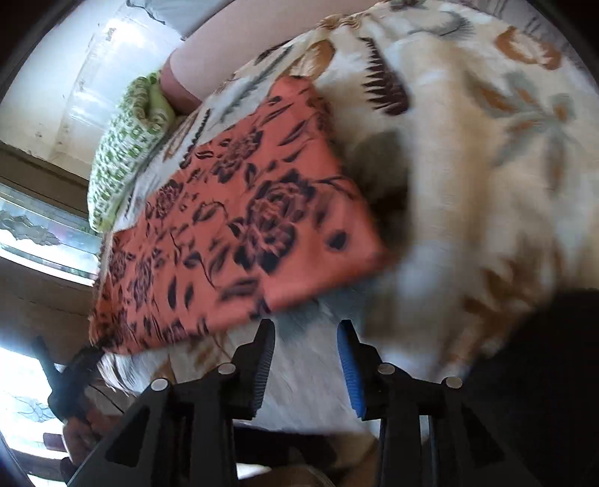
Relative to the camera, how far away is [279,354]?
155 millimetres

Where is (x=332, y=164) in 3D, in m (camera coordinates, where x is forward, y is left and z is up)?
(0.122, -0.016, 0.057)

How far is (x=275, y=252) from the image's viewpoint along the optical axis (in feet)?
0.440

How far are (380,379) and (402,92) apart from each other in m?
0.223

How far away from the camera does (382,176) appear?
0.145m

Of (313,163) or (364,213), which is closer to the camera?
(364,213)

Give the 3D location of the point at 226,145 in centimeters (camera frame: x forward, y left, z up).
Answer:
(25.8, 10.0, 15.4)

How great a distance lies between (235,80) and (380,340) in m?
0.586

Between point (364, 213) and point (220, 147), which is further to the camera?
point (220, 147)

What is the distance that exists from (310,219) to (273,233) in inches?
1.12

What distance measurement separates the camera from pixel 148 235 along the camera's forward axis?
30.4 centimetres

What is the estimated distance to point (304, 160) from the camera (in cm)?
13.7

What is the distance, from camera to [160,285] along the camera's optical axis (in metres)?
0.212

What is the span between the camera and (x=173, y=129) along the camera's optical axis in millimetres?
518

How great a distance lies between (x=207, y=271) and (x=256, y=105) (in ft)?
0.917

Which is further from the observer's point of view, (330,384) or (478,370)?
(330,384)

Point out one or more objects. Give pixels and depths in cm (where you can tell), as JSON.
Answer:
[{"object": "leaf-patterned bedspread", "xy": [468, 169]}, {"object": "orange floral-print garment", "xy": [232, 240], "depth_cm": 16.9}]

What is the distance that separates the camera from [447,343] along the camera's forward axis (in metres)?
0.096
